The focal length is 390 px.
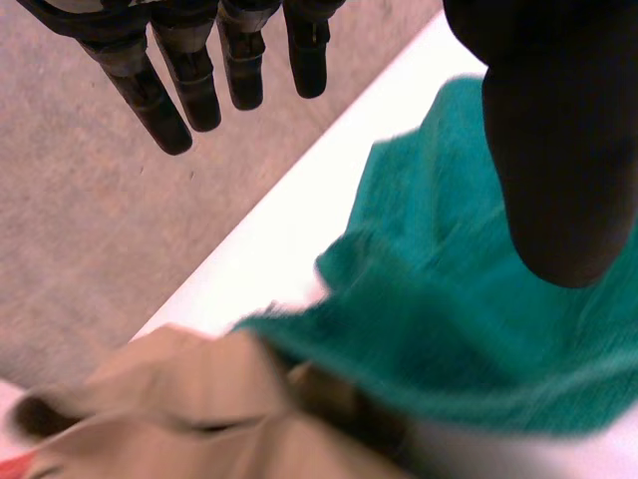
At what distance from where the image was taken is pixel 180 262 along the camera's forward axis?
60.4 cm

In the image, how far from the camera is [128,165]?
52.9 centimetres

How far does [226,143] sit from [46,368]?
42.0 cm

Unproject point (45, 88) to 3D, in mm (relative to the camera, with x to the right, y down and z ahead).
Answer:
(-328, -185, 463)

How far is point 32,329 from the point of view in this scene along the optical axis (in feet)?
1.75

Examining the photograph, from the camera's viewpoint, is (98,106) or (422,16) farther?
(422,16)

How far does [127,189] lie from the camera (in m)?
0.54

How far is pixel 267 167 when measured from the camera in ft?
2.06

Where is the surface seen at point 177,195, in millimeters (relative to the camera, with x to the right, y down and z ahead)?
(-208, -70, 572)

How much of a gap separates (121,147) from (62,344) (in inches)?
11.71

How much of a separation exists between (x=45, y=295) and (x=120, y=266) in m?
0.10

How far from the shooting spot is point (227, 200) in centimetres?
61.1

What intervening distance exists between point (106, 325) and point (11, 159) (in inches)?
10.10

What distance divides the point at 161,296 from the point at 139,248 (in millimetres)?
84

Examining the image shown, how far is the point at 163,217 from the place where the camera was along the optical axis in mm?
572

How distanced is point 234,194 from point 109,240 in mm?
191

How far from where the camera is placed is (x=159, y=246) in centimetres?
58.2

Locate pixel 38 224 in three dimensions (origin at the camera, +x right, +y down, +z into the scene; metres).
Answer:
(-0.364, -0.024, 0.501)

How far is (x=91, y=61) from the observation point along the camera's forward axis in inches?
18.75
